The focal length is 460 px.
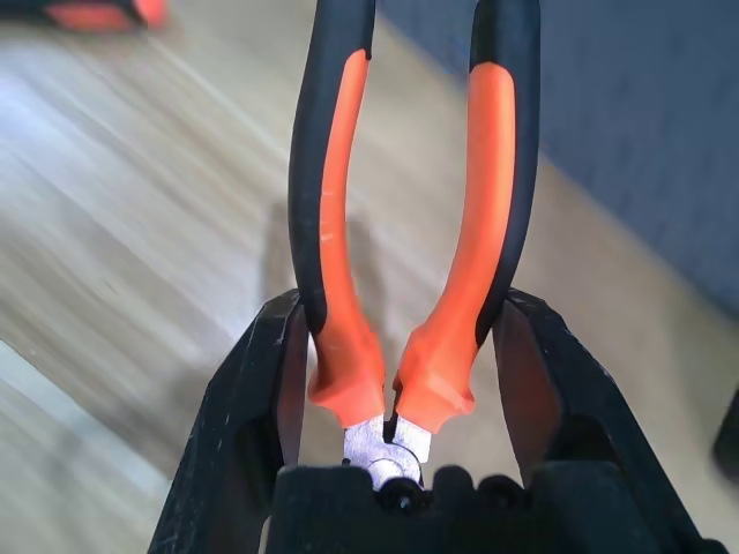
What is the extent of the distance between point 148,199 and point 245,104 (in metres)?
0.067

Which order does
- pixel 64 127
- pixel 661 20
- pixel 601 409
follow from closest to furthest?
pixel 601 409 → pixel 661 20 → pixel 64 127

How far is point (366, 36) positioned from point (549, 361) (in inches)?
2.98

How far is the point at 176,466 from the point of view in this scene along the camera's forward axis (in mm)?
177

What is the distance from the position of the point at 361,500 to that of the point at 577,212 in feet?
0.763

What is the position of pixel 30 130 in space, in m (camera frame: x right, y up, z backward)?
(-0.148, 0.064, -0.200)

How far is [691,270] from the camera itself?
9.63 inches

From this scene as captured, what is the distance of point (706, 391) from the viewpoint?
0.239 meters

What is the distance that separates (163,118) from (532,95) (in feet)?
0.586

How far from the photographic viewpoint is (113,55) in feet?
0.714

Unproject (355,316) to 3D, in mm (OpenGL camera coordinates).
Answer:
(-2, -10, -109)

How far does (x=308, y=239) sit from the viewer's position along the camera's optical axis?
0.102 metres

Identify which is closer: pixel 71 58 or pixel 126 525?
pixel 126 525

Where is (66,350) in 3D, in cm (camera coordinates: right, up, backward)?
(-11.9, -3.0, -18.0)

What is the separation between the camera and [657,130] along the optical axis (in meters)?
0.200

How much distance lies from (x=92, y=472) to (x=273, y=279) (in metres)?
0.101

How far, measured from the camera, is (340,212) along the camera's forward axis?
0.103 meters

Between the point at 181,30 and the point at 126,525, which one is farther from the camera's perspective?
the point at 181,30

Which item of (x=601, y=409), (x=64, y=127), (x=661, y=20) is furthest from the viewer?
(x=64, y=127)

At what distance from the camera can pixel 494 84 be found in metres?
0.096

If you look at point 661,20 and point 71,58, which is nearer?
point 661,20

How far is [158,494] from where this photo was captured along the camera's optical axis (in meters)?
0.174

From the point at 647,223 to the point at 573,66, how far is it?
0.094 meters
